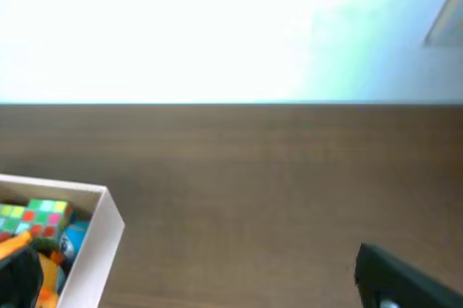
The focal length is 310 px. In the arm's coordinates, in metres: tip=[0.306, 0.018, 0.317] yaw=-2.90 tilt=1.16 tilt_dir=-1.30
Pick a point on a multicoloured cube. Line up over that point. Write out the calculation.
Multicoloured cube: pixel (42, 218)
Where the gripper would land: below the image
Offset right in the image ≈ -0.219 m
Offset up in the image ≈ 0.169 m
Image right, in the arm's axes = (cos(yaw), sin(yaw)) = (cos(-2.90), sin(-2.90)) = (-0.971, -0.239)
Image up, in the arm's axes = (-sin(yaw), cos(yaw)) = (0.239, -0.971)
Move = offset right · image right + offset up · image up = -0.219 · (-0.971, -0.239) + 0.169 · (0.239, -0.971) = (0.253, -0.112) m
Goal = tip + move = (0.306, 0.018) + (0.253, -0.112) = (0.559, -0.094) m
Length of the move = √(0.253² + (-0.112)²) = 0.277 m
Lined up to begin with (within 0.02 m)? 0.277 ≥ 0.02, so no
